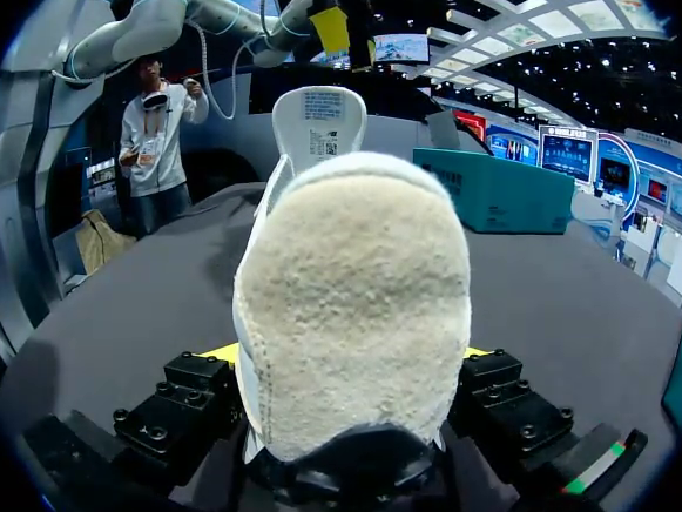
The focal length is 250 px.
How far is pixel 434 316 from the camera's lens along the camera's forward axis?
5.2 cm

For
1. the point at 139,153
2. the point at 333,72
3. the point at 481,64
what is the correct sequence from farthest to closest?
1. the point at 481,64
2. the point at 333,72
3. the point at 139,153

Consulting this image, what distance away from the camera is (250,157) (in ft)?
7.491

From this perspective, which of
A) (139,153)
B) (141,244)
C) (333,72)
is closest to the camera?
(141,244)

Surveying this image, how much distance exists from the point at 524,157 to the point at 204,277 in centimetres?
624.4

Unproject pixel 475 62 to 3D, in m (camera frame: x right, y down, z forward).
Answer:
(3.061, -4.369, 3.731)

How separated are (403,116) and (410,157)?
474 mm

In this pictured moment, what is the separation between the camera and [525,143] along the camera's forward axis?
4.081 m

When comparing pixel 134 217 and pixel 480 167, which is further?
pixel 134 217

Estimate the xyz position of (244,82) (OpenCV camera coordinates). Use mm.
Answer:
(-1021, -1818, 2014)

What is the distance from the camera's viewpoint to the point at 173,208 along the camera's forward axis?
1.164m

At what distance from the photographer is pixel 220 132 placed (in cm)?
214.7

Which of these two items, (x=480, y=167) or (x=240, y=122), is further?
(x=240, y=122)

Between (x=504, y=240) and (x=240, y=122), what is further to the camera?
(x=240, y=122)

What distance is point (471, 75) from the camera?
12.988 ft

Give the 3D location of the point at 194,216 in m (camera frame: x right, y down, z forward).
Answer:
(-0.322, -0.085, 0.475)

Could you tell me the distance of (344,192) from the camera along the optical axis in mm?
48

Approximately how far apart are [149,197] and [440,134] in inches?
57.58

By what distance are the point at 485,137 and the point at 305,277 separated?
5.582m

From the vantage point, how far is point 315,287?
0.049m

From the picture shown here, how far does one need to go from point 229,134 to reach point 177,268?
2.484m

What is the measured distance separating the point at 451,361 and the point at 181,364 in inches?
3.34

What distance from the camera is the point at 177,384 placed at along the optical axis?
0.202 ft
